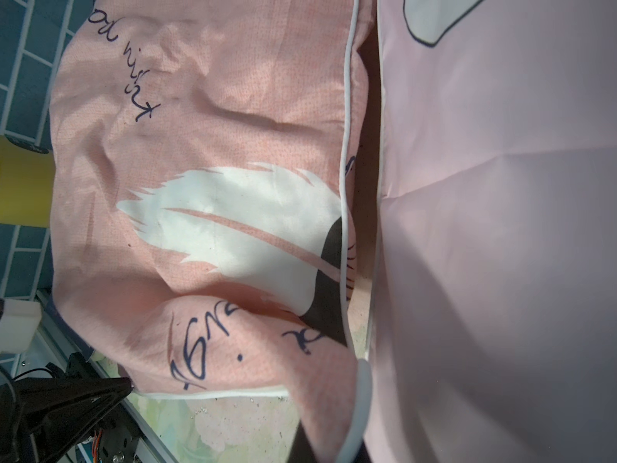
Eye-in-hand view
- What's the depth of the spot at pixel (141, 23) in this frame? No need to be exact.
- 234 millimeters
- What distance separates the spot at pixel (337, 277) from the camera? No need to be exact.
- 135 millimeters
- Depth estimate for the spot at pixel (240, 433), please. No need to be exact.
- 261 millimeters
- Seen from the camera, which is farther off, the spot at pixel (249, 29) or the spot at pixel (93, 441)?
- the spot at pixel (93, 441)
